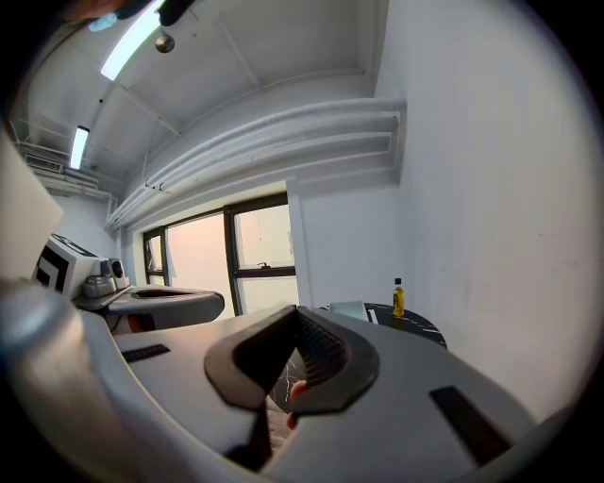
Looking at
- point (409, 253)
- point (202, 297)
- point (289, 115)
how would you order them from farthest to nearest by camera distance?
1. point (409, 253)
2. point (289, 115)
3. point (202, 297)

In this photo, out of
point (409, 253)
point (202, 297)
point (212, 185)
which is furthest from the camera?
point (212, 185)

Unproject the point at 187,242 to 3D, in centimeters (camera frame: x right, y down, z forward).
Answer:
(-188.6, 8.6, 202.5)

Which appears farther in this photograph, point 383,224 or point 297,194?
point 297,194

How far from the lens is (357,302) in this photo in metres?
0.64

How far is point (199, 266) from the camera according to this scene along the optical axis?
194.4 centimetres

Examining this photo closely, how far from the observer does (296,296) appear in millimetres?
1606

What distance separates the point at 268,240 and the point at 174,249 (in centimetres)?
197.9

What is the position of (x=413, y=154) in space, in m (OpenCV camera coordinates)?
(0.836, -0.616, 0.799)

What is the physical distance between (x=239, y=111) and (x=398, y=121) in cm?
164.2

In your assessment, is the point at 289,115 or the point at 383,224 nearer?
the point at 289,115

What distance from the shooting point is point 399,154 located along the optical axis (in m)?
0.99

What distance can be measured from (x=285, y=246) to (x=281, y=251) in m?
0.07

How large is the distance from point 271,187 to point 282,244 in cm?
65.8

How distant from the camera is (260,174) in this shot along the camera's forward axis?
1410 millimetres

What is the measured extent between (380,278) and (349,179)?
938 mm

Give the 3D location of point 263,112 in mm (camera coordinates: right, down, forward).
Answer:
(-380, -1304, 1183)

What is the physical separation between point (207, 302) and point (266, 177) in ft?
4.79

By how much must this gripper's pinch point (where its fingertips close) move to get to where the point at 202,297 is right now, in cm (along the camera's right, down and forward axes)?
(-8.4, 0.3, 0.6)

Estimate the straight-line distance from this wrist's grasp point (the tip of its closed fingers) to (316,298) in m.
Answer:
1.26

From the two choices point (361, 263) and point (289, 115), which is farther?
point (361, 263)

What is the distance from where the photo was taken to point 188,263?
2010 millimetres

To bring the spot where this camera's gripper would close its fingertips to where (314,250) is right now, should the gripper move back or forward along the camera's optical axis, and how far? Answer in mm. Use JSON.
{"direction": "forward", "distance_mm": 1170}

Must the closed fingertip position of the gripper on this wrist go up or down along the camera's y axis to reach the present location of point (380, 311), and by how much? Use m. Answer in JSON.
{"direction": "down", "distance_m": 0.382}

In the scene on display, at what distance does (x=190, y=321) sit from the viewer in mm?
99

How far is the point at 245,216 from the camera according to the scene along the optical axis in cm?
177.8

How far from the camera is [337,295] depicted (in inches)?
47.58
